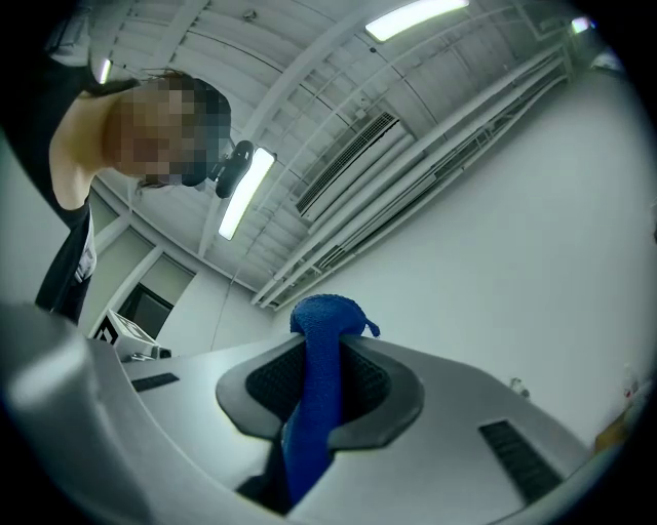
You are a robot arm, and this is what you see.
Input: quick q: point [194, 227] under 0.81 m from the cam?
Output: No.
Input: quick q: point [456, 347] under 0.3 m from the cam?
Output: No.
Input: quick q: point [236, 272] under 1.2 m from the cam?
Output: No.
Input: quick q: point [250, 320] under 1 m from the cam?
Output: No.
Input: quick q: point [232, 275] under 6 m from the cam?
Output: Yes.
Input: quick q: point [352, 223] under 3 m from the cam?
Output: Yes.
